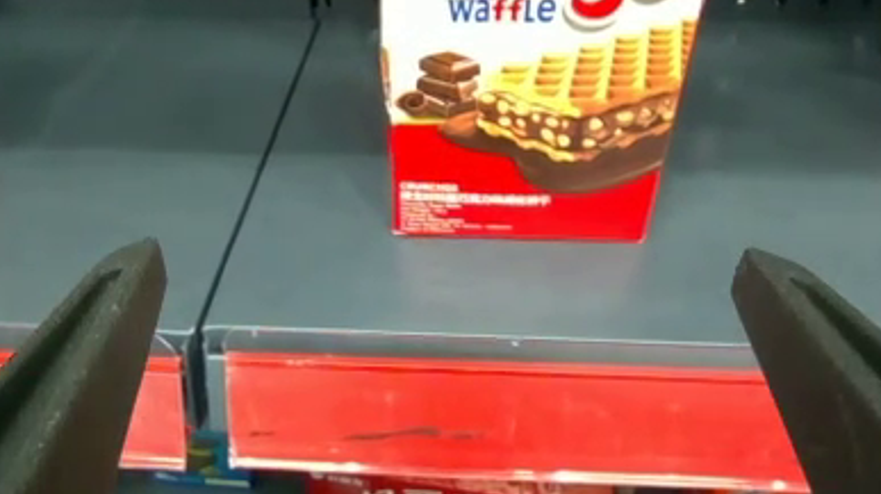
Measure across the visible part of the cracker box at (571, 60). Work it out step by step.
Physical size ≈ 10.2 cm
Endpoints: (381, 60), (688, 60)
Size in the image = 688 − 381 = 307 px
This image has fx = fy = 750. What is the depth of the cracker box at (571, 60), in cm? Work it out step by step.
Depth = focal length × physical size / size in the image = 750 × 10.2 / 307 = 24.9 cm
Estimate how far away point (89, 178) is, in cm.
33.9
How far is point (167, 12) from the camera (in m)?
0.496
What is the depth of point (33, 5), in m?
0.503
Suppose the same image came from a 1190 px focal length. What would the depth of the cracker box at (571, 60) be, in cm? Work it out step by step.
Depth = focal length × physical size / size in the image = 1190 × 10.2 / 307 = 39.5 cm
